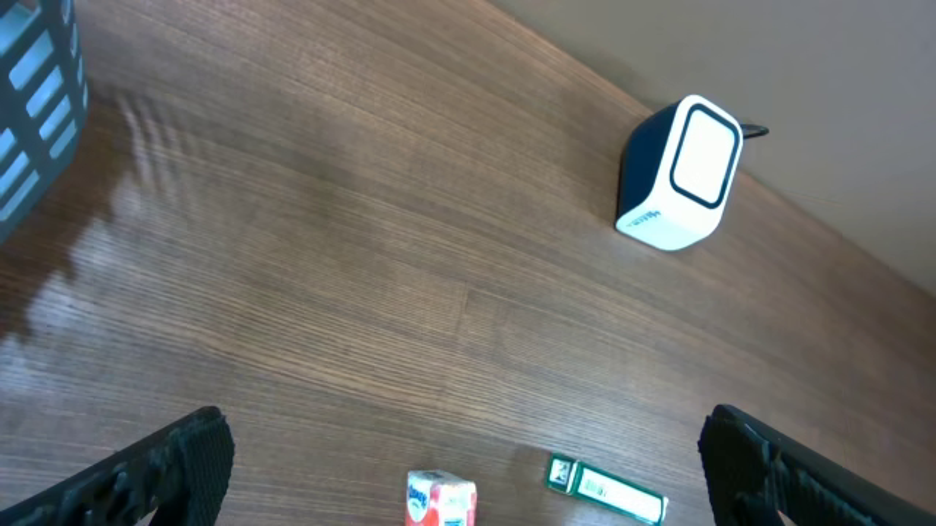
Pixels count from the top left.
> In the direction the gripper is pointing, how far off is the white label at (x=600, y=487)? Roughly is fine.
Still 18 cm.
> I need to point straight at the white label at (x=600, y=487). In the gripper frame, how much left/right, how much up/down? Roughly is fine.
Shift 10 cm right and 24 cm down.
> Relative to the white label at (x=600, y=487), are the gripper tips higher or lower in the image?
In the image, the gripper tips appear higher than the white label at (x=600, y=487).
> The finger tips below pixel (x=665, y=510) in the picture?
No.
